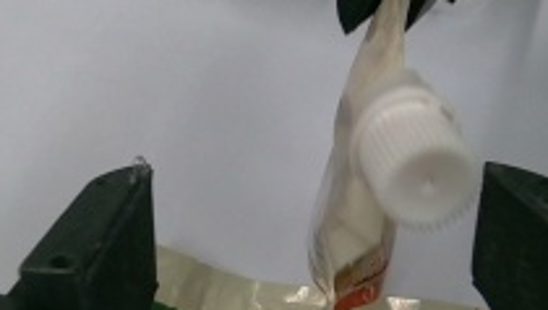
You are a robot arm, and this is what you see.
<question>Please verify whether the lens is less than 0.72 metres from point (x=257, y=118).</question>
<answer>yes</answer>
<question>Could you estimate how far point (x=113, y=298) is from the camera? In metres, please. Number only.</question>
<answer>0.08</answer>
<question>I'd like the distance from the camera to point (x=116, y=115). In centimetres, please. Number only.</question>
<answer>35</answer>
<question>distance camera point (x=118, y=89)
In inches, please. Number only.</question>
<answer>14</answer>
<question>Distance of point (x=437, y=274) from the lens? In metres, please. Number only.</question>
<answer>0.27</answer>
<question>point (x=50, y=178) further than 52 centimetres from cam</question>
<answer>no</answer>
